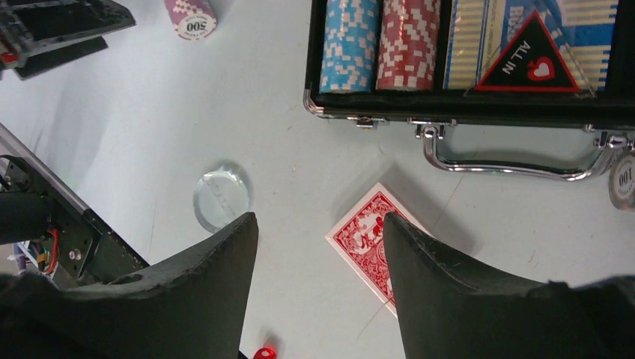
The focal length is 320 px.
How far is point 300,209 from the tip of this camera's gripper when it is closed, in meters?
0.146

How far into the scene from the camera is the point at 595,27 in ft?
0.616

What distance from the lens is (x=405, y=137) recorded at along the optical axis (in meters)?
0.259

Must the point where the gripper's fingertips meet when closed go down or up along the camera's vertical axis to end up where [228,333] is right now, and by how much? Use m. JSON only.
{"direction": "down", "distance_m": 0.032}

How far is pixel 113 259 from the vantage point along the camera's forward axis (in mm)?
384

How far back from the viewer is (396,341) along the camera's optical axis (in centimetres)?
26.3

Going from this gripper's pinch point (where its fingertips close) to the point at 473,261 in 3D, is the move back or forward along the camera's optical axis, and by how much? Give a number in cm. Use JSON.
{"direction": "back", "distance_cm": 6.1}

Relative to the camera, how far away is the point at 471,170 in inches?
9.35

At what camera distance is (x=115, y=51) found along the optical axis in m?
0.381

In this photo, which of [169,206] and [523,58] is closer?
[523,58]

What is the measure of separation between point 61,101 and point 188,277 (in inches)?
18.91

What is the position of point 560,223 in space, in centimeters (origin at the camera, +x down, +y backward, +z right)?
(3.0, -22.0, 16.6)

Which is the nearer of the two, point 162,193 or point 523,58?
point 523,58

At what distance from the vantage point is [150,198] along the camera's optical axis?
362 mm

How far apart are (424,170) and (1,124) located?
1.989ft

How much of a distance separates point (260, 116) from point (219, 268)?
23.2 centimetres

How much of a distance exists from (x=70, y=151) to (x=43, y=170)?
0.060m

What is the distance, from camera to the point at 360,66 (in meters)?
0.228

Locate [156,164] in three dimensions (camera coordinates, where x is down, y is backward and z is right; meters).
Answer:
(-0.018, -0.359, -0.183)

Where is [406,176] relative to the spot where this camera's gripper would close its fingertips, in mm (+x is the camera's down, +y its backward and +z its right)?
(-21, -109, 70)

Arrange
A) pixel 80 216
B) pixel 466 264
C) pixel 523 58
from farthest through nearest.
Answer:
pixel 80 216
pixel 523 58
pixel 466 264

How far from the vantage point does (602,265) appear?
212 millimetres

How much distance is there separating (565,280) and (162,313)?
0.848 ft

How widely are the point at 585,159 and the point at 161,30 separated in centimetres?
40.9

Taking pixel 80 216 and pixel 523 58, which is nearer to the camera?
pixel 523 58

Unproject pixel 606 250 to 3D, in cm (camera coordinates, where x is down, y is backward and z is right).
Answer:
(4.7, -21.1, 19.0)

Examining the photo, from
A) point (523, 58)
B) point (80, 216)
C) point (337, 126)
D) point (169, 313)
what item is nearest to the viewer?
point (169, 313)
